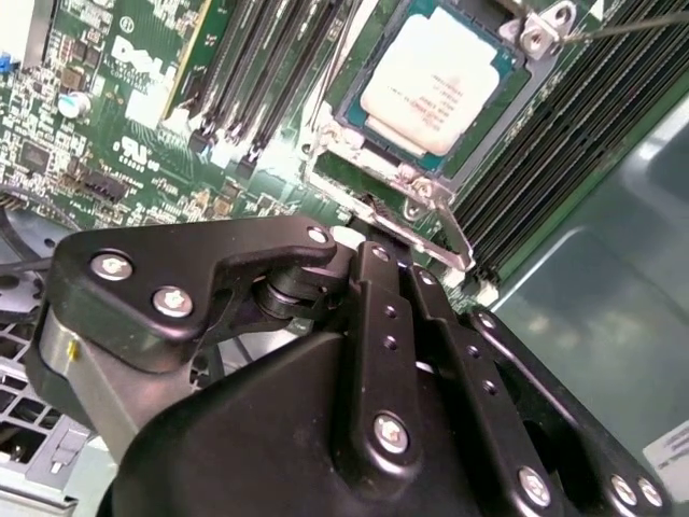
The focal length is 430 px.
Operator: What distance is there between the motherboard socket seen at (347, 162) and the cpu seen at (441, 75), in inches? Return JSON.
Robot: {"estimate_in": 2.1}
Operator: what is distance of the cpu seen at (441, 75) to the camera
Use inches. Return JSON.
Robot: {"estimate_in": 6.4}
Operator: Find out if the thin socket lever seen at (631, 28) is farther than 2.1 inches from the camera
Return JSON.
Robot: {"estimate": true}
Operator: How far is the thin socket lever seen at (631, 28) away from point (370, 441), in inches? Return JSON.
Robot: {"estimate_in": 5.8}
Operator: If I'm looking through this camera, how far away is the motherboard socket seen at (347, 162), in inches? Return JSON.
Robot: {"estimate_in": 7.4}
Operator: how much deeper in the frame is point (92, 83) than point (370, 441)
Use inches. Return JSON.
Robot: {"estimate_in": 4.4}
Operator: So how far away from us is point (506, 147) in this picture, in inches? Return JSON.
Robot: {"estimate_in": 7.2}
